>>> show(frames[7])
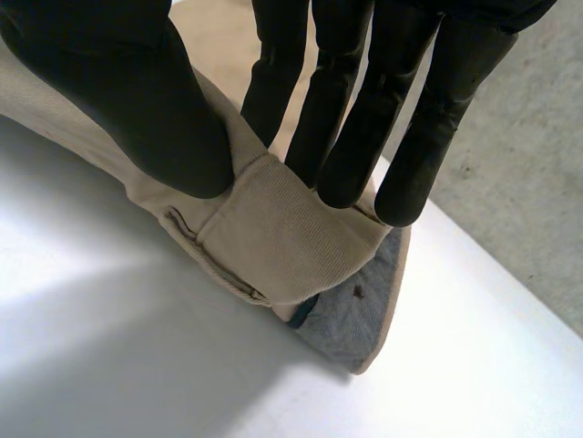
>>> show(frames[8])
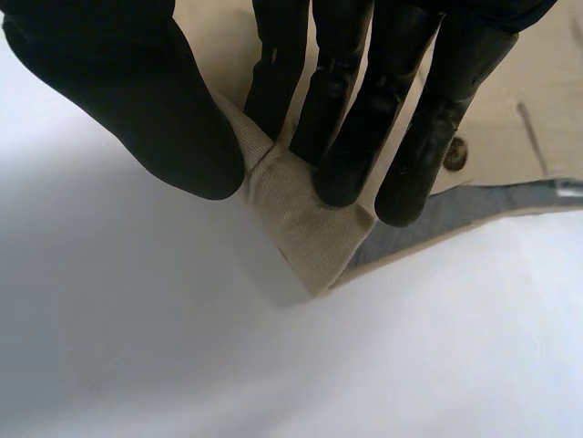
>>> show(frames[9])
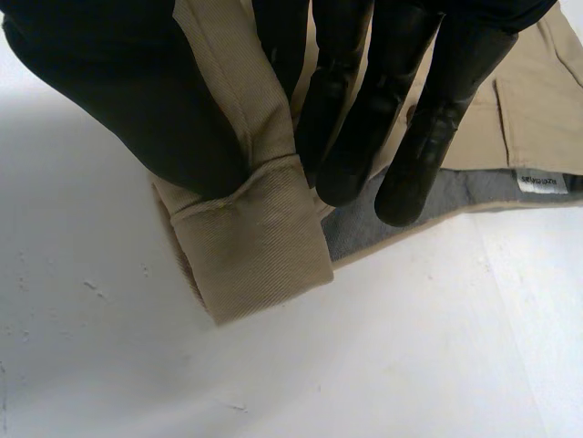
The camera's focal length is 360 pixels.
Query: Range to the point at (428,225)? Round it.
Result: roughly 0.20 m
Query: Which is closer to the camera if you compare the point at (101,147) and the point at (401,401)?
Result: the point at (101,147)
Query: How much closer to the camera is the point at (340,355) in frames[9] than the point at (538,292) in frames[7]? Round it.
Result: 0.39 m
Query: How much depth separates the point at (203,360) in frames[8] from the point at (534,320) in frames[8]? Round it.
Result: roughly 0.05 m
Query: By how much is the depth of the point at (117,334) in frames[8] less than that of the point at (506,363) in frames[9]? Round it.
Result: 0.04 m
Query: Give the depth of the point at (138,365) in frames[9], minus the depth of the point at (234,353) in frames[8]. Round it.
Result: -0.03 m
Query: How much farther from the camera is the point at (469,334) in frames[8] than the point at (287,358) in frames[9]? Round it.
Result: 0.04 m
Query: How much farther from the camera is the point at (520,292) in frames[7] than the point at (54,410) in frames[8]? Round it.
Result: 0.37 m
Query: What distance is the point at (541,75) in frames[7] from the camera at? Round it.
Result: roughly 0.52 m
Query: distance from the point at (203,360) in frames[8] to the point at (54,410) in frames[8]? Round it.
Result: roughly 0.07 m
